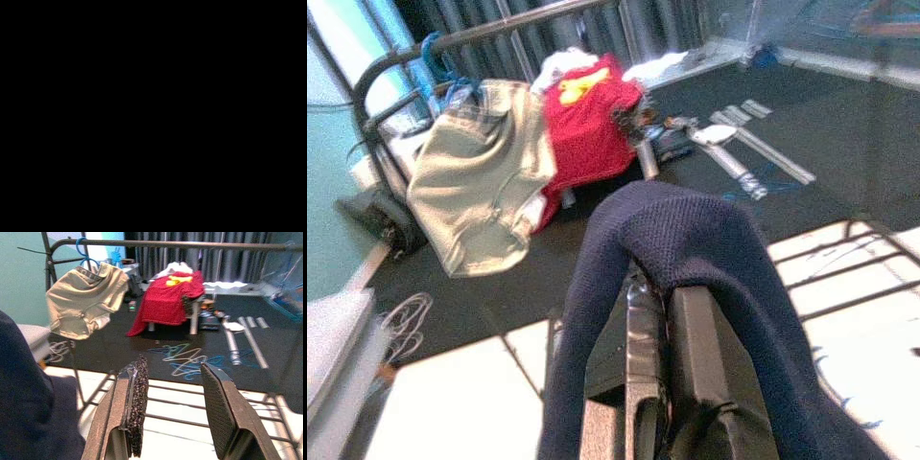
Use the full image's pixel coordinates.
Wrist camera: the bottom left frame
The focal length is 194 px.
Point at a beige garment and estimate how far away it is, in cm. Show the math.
Position in the image: (85, 298)
Edges: (52, 332), (117, 267)
Apparent span = √((117 − 52)² + (332 − 267)²) = 92 px
Real span ≈ 31.9 cm
Distance from the camera = focal length × real span ÷ apparent span = 194 × 31.9 ÷ 92 = 67.3 cm
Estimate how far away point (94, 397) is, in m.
1.019
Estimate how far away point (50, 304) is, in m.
0.632
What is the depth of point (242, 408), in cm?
7.4
